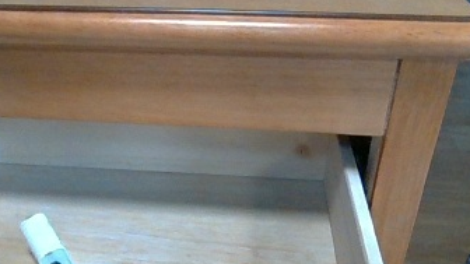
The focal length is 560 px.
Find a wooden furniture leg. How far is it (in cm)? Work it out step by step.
Position in the image: (403, 157)
Edge pixels: (377, 163), (426, 176)
Apparent span = sqrt((426 - 377)**2 + (176 - 163)**2) = 51 px
Physical span ~ 3.9 cm
Distance from the camera = focal length * physical span / apparent span = 560 * 3.9 / 51 = 42.8 cm
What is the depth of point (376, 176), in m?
0.426
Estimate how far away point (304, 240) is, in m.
0.468
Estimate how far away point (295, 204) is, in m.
0.510
